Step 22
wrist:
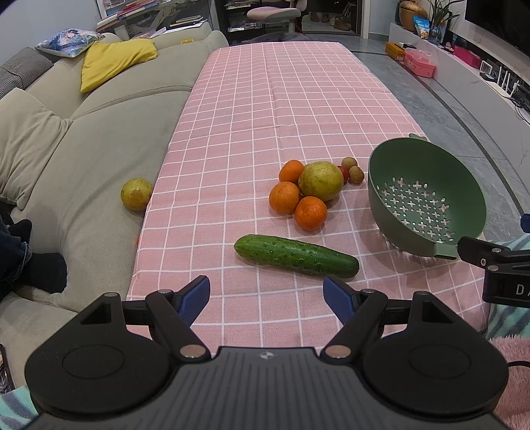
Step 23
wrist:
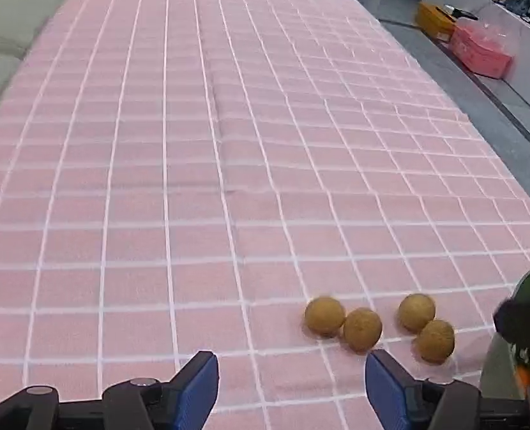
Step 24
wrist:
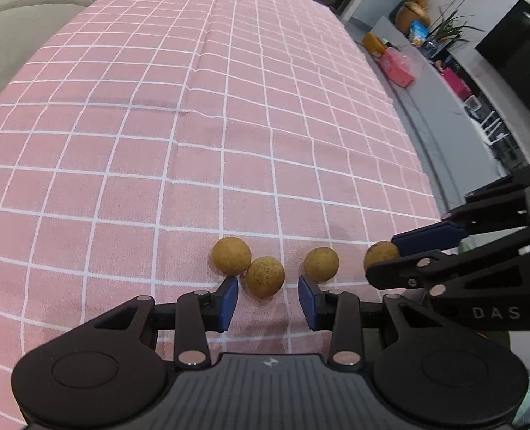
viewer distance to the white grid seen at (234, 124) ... 0.246 m.
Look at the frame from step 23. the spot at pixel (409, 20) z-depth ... 2.368 m.
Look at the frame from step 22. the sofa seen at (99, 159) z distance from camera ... 0.523 m.
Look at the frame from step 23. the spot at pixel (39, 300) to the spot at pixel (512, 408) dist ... 0.291 m.
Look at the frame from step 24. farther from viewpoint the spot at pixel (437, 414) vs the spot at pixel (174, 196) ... The spot at pixel (174, 196).
